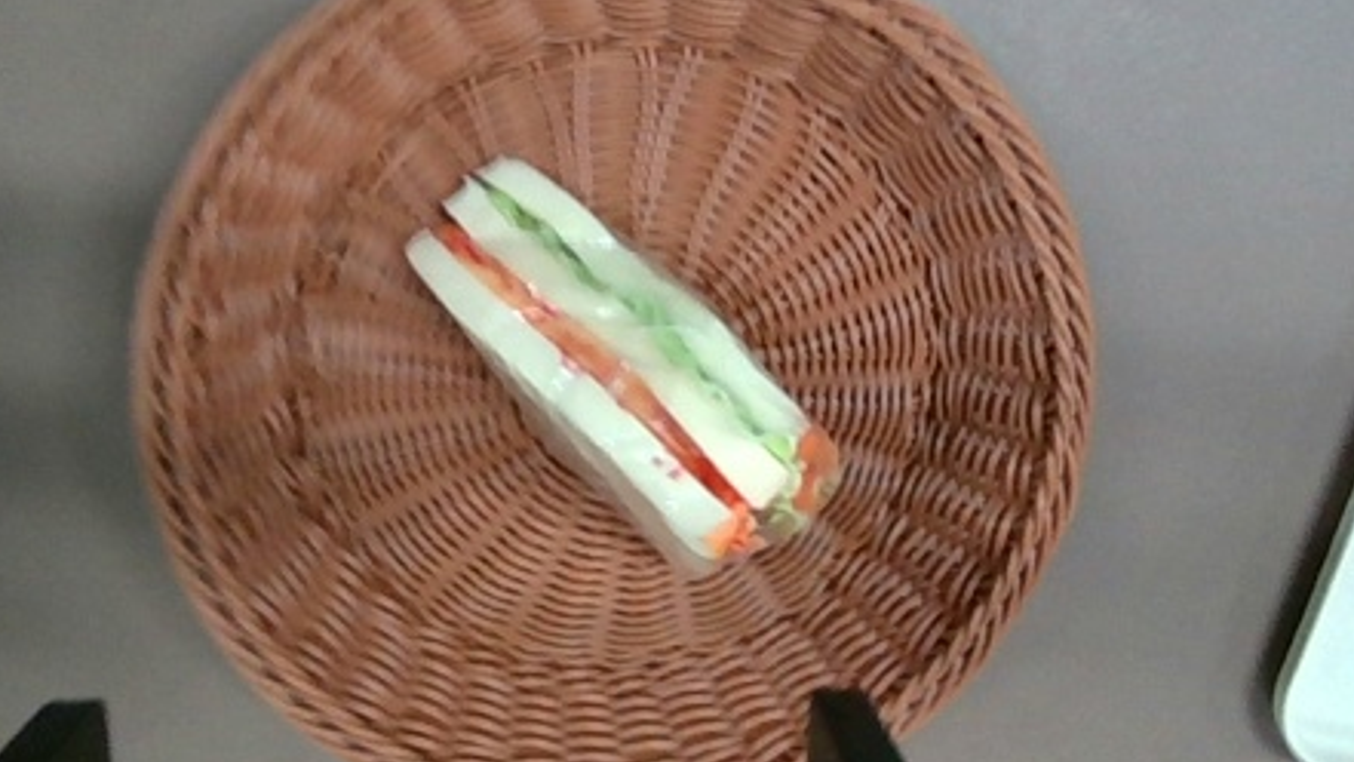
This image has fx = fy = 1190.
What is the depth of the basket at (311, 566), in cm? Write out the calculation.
Real size ≈ 29.0 cm
Edge pixels: (136, 371), (1091, 371)
Apparent size = 1091 - 136 = 955 px
Depth = focal length · real size / apparent size = 1190 · 29.0 / 955 = 36.1 cm
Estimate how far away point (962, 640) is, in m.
0.388
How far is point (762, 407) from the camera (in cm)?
30.9
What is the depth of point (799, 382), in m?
0.402
